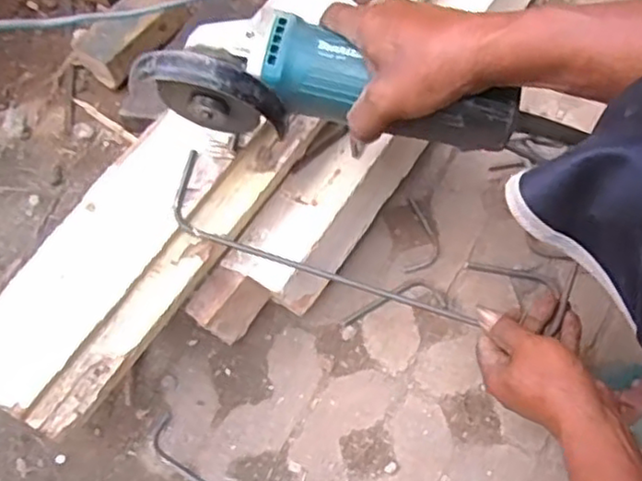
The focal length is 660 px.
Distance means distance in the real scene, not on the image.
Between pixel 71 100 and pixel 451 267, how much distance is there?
0.483 metres

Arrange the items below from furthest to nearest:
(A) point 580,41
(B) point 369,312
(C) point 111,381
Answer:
(B) point 369,312
(C) point 111,381
(A) point 580,41

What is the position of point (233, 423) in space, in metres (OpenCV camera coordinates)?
(-0.087, 0.184, 0.665)

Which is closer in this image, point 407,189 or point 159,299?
point 159,299

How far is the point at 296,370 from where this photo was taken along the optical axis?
67.3 cm

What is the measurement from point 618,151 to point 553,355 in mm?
229

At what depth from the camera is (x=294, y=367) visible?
674 millimetres

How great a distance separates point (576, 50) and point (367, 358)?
37.2 centimetres

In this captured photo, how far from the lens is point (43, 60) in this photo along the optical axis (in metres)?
0.843

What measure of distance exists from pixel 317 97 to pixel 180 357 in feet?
1.098

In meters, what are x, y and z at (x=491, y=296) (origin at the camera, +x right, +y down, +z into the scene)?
(0.174, 0.057, 0.662)

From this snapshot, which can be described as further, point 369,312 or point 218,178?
point 369,312

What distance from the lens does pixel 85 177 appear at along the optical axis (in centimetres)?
78.0

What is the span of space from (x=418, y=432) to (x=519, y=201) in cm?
35.6

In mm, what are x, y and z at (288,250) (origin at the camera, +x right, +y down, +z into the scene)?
(-29, 10, 621)

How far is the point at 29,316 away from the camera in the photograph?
56.8 cm

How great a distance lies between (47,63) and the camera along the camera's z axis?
840 mm

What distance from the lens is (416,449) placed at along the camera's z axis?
62.8 centimetres

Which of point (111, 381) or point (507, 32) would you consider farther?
point (111, 381)

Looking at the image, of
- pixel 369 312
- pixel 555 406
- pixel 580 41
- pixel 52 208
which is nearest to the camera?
pixel 580 41

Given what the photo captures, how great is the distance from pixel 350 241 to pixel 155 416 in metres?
0.265

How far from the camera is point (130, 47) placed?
778mm

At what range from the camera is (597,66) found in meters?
0.396
